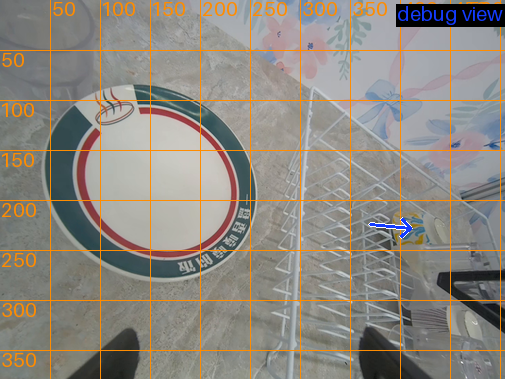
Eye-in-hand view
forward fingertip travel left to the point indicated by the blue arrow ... 0.295 m
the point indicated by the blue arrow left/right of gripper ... Right
